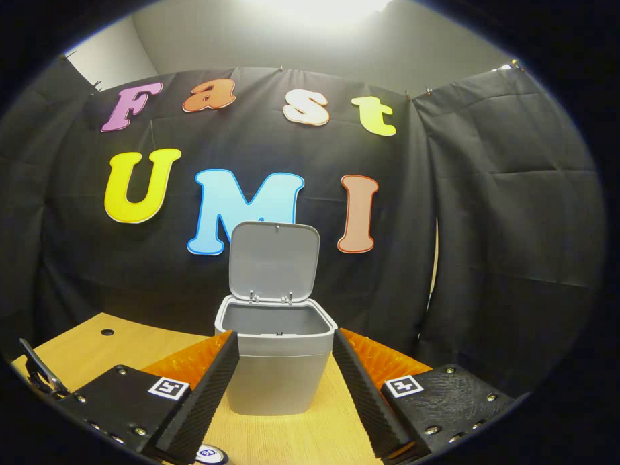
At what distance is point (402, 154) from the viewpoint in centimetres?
78.1

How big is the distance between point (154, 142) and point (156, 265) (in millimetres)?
511

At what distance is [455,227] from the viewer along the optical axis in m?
0.67

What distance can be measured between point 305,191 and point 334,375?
635 mm

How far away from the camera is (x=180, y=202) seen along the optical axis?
580 mm

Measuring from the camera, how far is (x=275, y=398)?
0.838ft

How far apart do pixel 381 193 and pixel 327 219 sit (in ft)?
0.82

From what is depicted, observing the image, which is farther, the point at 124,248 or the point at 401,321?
the point at 401,321

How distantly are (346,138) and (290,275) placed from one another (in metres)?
0.60

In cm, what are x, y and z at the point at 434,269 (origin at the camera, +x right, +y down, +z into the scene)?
(50.5, 16.0, 73.9)

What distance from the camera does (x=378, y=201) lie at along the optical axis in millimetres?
750

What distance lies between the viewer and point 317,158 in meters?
0.69

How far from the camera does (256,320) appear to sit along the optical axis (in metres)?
0.44

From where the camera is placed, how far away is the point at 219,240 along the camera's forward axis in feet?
1.94

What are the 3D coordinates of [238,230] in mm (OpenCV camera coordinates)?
(-142, -4, 411)

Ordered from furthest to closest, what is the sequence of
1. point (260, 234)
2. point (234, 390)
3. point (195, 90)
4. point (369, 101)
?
point (369, 101), point (195, 90), point (260, 234), point (234, 390)

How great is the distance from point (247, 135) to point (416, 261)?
2.658 feet

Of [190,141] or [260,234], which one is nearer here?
[260,234]

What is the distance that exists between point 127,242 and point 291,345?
66.9 centimetres

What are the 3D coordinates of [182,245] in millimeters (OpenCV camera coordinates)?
(-395, 44, 579)

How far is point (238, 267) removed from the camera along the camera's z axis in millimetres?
423

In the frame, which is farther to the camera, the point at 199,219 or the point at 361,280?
the point at 361,280

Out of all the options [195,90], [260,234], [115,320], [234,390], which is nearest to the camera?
[234,390]
